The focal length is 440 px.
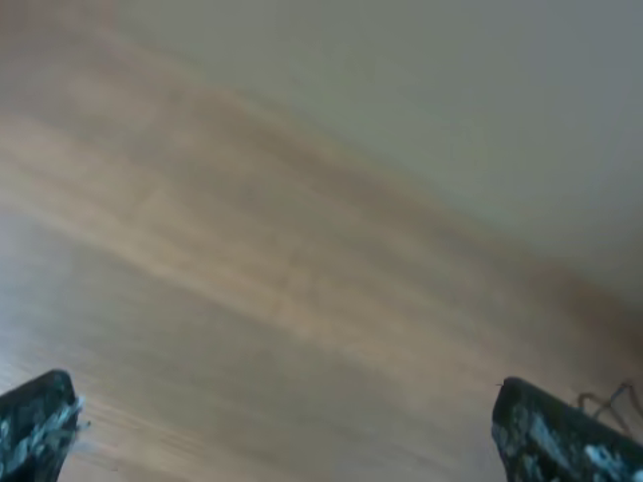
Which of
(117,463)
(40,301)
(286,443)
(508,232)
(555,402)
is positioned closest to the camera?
(555,402)

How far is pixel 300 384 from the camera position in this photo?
37.0cm

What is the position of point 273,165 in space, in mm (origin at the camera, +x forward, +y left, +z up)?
(554, 62, 97)

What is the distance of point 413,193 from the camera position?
0.697 metres

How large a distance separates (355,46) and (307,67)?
75mm

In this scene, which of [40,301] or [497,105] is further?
[497,105]

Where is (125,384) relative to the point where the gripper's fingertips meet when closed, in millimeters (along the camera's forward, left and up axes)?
(200, 130, -67)

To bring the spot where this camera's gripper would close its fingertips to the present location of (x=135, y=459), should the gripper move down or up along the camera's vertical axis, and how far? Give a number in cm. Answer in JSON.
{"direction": "down", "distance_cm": 10.7}

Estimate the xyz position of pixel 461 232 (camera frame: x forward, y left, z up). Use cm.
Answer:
(69.5, -21.7, 1.4)

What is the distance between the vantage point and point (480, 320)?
569 mm

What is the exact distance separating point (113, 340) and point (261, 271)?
0.159 metres

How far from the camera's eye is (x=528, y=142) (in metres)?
0.688

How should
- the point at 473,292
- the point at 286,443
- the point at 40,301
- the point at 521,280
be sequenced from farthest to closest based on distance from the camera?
1. the point at 521,280
2. the point at 473,292
3. the point at 286,443
4. the point at 40,301

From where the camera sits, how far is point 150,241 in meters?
0.383

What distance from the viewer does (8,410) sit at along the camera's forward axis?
6.9 cm

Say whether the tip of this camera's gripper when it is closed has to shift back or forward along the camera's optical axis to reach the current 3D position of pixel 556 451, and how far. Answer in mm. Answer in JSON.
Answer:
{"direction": "back", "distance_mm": 17}

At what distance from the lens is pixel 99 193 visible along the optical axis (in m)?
0.387

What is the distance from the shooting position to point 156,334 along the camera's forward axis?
33.0 cm

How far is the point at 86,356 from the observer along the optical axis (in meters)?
0.292

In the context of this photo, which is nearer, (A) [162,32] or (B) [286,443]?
(B) [286,443]

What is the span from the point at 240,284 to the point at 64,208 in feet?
0.548

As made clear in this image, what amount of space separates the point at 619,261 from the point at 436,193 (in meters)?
0.378

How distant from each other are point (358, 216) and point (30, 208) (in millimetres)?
374

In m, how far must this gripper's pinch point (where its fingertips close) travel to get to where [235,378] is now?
0.266

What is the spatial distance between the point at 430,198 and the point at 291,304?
15.04 inches

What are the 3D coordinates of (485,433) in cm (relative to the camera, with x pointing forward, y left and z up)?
(44.6, -16.4, -19.3)

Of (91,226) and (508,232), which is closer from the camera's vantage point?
(91,226)
